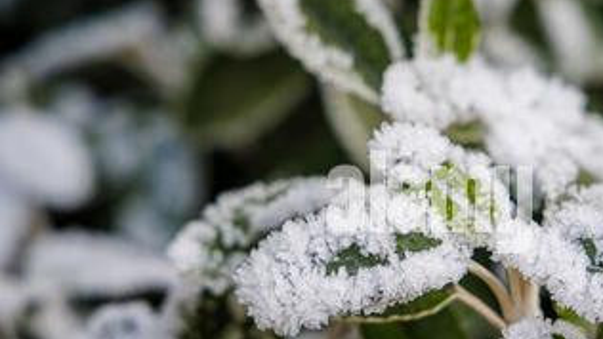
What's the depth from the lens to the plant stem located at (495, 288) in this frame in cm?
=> 26.8 cm
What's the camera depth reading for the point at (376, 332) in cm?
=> 30.0 cm
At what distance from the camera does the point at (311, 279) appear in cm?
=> 24.1 cm
